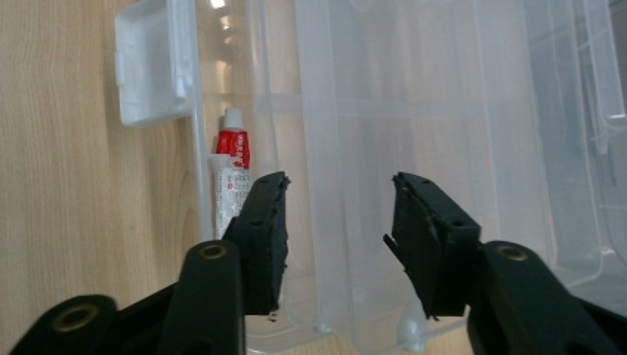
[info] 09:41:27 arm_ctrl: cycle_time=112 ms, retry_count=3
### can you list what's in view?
a clear plastic box with a lid or compartments, a small red and white tube, a wood-grain surface and two black gripper jaws.

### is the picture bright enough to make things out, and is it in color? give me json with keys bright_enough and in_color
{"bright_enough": true, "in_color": true}

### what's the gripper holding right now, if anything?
nothing, the jaws are open and empty

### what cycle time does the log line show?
112 ms

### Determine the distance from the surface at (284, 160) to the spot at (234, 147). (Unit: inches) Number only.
2.1

